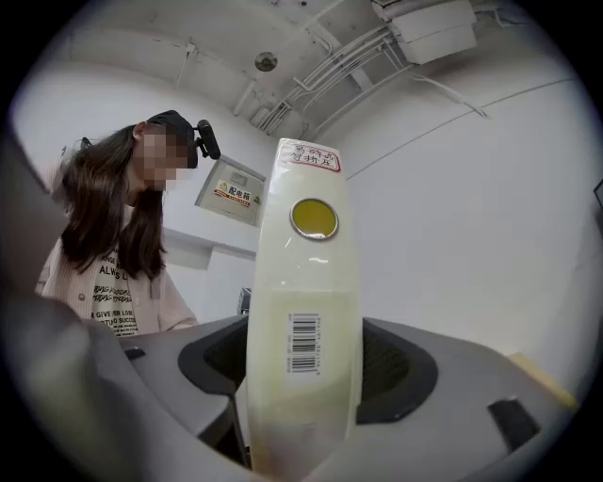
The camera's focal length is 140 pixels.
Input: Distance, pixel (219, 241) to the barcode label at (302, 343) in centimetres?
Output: About 85 cm.
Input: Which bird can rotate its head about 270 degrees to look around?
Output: An owl can rotate its head about 270 degrees.
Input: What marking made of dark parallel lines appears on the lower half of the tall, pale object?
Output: It has a barcode made of dark parallel lines.
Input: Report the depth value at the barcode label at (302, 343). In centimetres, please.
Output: I'd say 7 cm.
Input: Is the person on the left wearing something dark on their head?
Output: Yes, the person is wearing dark headgear.
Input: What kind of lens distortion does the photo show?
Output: Fisheye, with dark rounded corners
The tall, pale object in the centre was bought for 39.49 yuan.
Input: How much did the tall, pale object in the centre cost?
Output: 39.49 yuan
